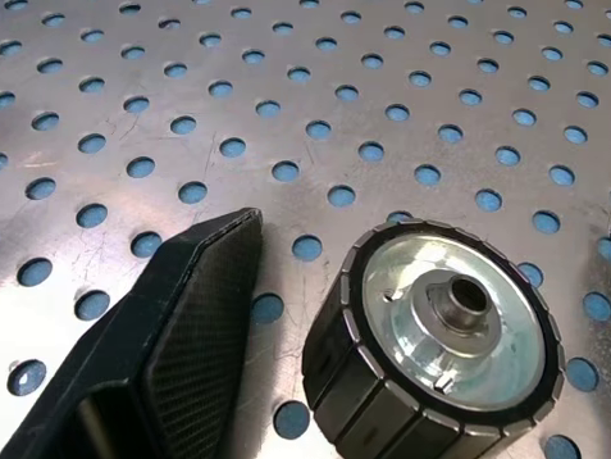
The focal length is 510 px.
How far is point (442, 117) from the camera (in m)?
0.136
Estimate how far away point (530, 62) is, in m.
0.153
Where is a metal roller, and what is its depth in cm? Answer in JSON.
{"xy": [432, 351], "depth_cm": 7.1}
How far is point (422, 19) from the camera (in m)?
0.161
